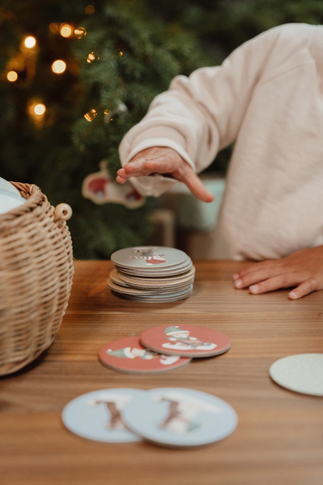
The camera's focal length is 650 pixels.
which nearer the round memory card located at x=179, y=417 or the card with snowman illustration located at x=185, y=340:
The round memory card.
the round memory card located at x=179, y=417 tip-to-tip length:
7.4 centimetres.
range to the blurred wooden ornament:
83.8 centimetres.
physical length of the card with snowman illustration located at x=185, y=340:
6.8 centimetres.
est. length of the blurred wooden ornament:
8.3 centimetres.
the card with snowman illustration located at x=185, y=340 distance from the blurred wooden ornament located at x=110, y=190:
38.2 centimetres.
